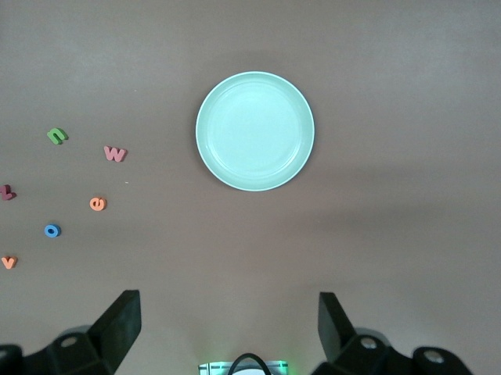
How broad is the blue plate? I need it in millimetres. I'd estimate 198 mm.
Guess how far the blue plate is from the lens. I need it in millimetres. I'd estimate 520 mm.
